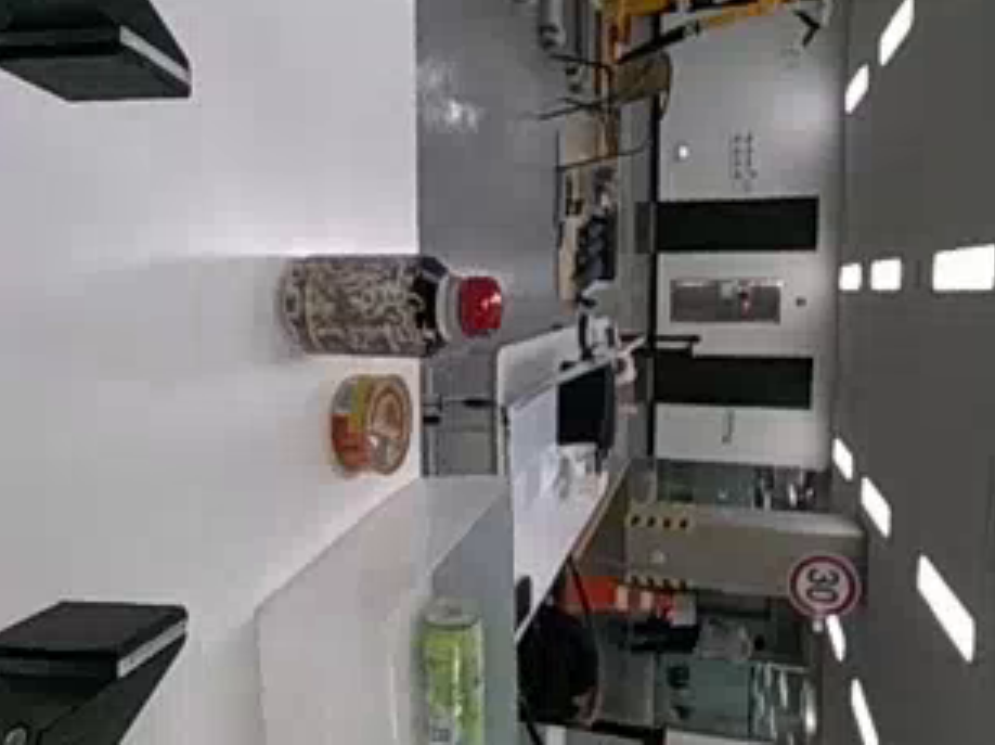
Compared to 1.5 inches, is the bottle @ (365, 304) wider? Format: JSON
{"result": true}
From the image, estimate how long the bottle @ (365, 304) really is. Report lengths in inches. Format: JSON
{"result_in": 5.4}
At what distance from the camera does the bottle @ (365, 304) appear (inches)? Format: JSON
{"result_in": 16.5}
